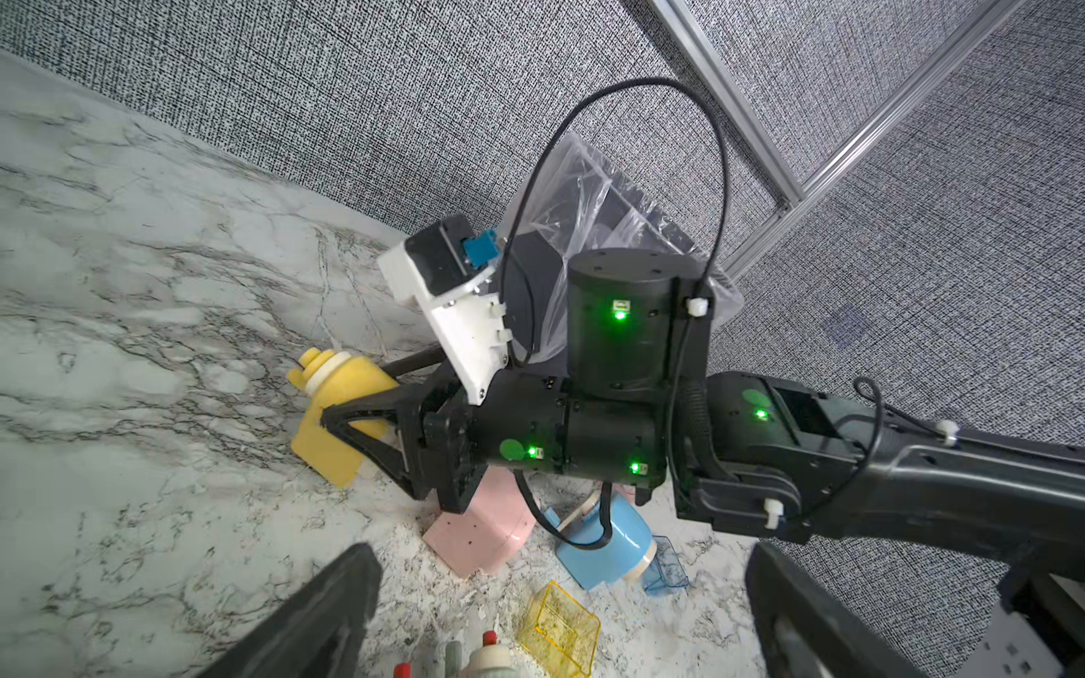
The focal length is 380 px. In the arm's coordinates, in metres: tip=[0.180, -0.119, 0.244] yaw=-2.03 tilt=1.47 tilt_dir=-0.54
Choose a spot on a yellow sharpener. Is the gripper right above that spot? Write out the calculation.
Yellow sharpener: at (346, 382)
Spot straight below the gripper: below the image
Offset right in the image ≈ -0.069 m
Offset up in the image ≈ 0.138 m
Image right, in the arm's axes = (cos(yaw), sin(yaw)) = (cos(-2.03), sin(-2.03)) = (-0.443, -0.896)
Image up, in the arm's axes = (-sin(yaw), cos(yaw)) = (0.896, -0.443)
Move = offset right * image right + offset up * image up = -0.069 * (-0.443, -0.896) + 0.138 * (0.896, -0.443) = (0.154, 0.001) m
Target = tip + move = (0.180, -0.119) + (0.154, 0.001) = (0.334, -0.118) m
Length of the move = sqrt(0.154^2 + 0.001^2) = 0.154 m
Lined up (within 0.02 m)? 0.154 >= 0.02, so no
